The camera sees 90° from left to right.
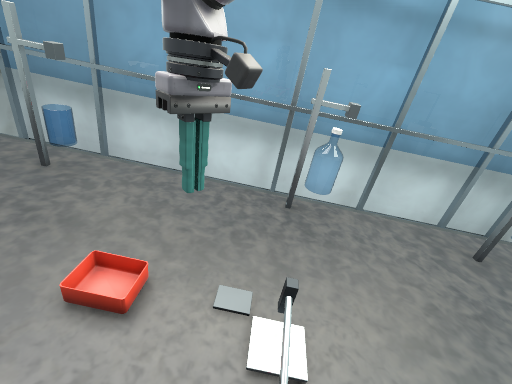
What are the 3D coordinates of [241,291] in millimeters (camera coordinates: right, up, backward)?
(-39, -270, -688)

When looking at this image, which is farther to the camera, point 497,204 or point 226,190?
point 497,204

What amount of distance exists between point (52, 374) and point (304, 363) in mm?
487

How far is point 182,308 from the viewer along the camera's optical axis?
0.625 metres

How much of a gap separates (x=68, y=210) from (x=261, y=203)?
71.1 cm

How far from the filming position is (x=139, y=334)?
0.554 metres

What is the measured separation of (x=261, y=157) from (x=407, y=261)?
1849 millimetres

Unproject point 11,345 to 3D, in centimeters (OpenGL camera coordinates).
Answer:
(-47.4, -29.8, -49.3)

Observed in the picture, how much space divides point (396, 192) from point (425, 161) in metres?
0.396

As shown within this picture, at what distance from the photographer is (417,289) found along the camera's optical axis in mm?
835

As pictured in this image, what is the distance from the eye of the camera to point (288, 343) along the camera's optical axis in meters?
0.498

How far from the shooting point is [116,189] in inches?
39.99

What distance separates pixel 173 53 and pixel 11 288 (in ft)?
2.261

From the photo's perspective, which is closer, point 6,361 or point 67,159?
point 6,361

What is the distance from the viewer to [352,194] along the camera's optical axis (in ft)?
8.891

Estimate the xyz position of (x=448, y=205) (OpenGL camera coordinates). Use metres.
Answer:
(2.013, -0.141, -2.655)

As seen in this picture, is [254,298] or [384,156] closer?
[254,298]

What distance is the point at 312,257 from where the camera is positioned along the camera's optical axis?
0.877 metres

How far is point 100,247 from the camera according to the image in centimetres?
74.4

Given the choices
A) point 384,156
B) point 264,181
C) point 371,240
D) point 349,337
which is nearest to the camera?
point 349,337

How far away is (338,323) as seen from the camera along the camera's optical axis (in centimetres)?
66.9

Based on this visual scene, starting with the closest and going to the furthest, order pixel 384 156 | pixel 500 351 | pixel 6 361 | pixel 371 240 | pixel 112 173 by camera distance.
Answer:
1. pixel 6 361
2. pixel 500 351
3. pixel 371 240
4. pixel 112 173
5. pixel 384 156

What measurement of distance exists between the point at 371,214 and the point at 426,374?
2.385 ft
